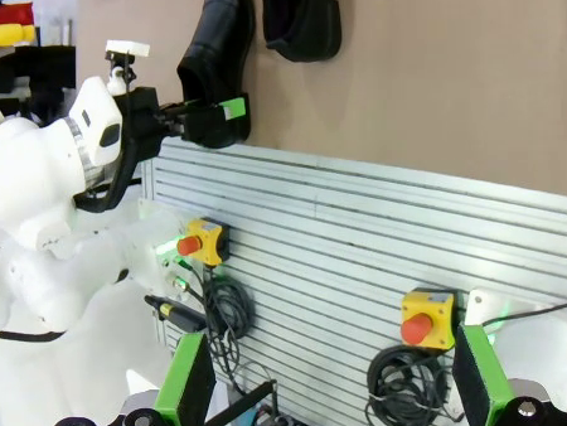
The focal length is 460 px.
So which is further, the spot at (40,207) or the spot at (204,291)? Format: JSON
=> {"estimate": "spot at (204,291)"}
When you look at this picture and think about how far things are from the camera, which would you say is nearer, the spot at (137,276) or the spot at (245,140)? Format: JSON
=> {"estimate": "spot at (245,140)"}
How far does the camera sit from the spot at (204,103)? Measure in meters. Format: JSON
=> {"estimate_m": 0.601}
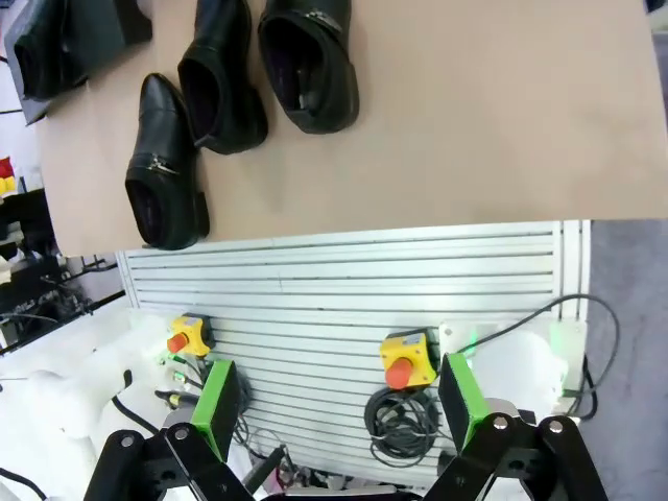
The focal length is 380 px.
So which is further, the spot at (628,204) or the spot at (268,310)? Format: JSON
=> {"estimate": "spot at (268,310)"}
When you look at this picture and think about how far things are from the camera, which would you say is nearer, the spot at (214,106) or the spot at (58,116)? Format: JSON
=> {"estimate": "spot at (214,106)"}
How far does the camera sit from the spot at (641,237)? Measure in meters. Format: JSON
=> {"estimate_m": 0.985}
